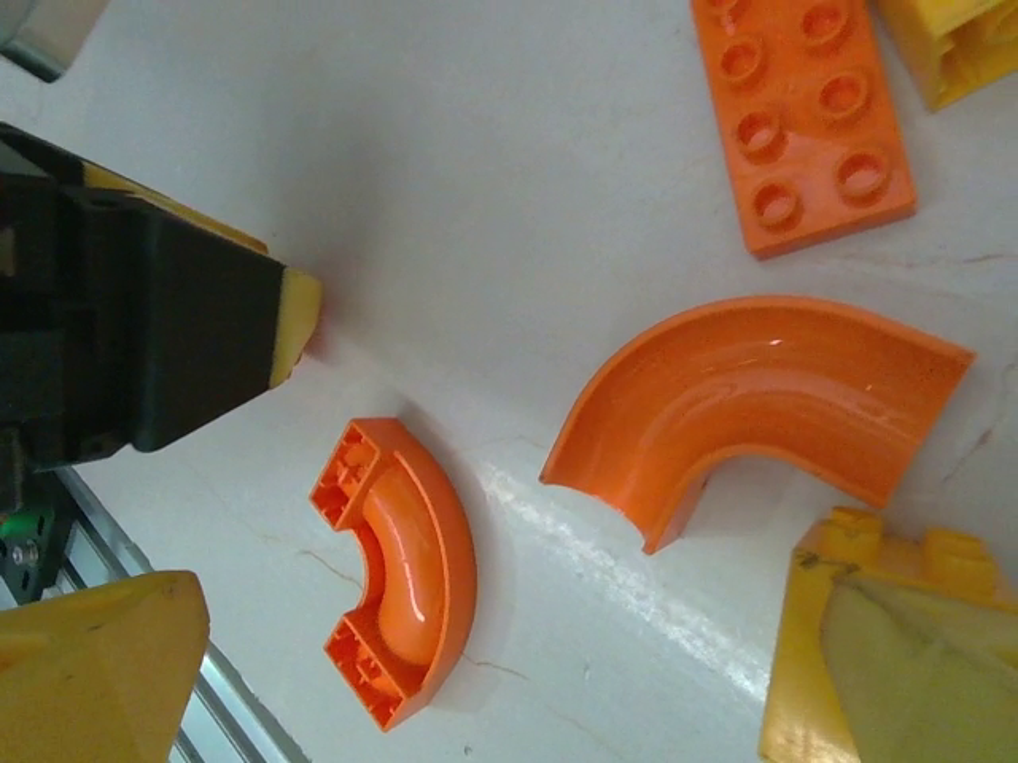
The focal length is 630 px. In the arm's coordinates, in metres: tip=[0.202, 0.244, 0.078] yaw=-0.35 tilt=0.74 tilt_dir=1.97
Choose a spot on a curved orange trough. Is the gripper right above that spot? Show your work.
Curved orange trough: pixel (764, 406)
Spot straight below the gripper: (640, 543)
Offset right in the image ≈ 0.026 m
Offset up in the image ≈ 0.031 m
Image right, in the arm's axes = (cos(yaw), sin(yaw)) = (cos(-0.35), sin(-0.35)) = (0.939, -0.343)
Image up, in the arm's axes = (-sin(yaw), cos(yaw)) = (0.343, 0.939)
Move = offset right * image right + offset up * image up = 0.026 * (0.939, -0.343) + 0.031 * (0.343, 0.939) = (0.035, 0.020) m
New position = tip + move = (0.202, 0.244) + (0.035, 0.020) = (0.237, 0.264) m
Distance to move = sqrt(0.035^2 + 0.020^2) = 0.040 m
Lined up (within 0.02 m)? 0.040 >= 0.02, so no
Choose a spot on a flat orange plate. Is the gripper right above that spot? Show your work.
Flat orange plate: pixel (804, 120)
Spot straight below the gripper: (640, 543)
Offset right in the image ≈ 0.034 m
Offset up in the image ≈ 0.089 m
Image right, in the arm's axes = (cos(yaw), sin(yaw)) = (cos(-0.35), sin(-0.35)) = (0.939, -0.343)
Image up, in the arm's axes = (-sin(yaw), cos(yaw)) = (0.343, 0.939)
Move = offset right * image right + offset up * image up = 0.034 * (0.939, -0.343) + 0.089 * (0.343, 0.939) = (0.062, 0.072) m
New position = tip + move = (0.202, 0.244) + (0.062, 0.072) = (0.264, 0.316) m
Distance to move = sqrt(0.062^2 + 0.072^2) = 0.095 m
Lined up (within 0.02 m)? 0.095 >= 0.02, so no
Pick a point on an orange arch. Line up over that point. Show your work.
Orange arch: pixel (400, 565)
Spot straight below the gripper: (640, 543)
Offset right in the image ≈ -0.073 m
Offset up in the image ≈ -0.015 m
Image right, in the arm's axes = (cos(yaw), sin(yaw)) = (cos(-0.35), sin(-0.35)) = (0.939, -0.343)
Image up, in the arm's axes = (-sin(yaw), cos(yaw)) = (0.343, 0.939)
Move = offset right * image right + offset up * image up = -0.073 * (0.939, -0.343) + (-0.015) * (0.343, 0.939) = (-0.074, 0.011) m
New position = tip + move = (0.202, 0.244) + (-0.074, 0.011) = (0.128, 0.255) m
Distance to move = sqrt((-0.074)^2 + 0.011^2) = 0.075 m
Lined up before the move (within 0.02 m)? 0.075 >= 0.02, so no
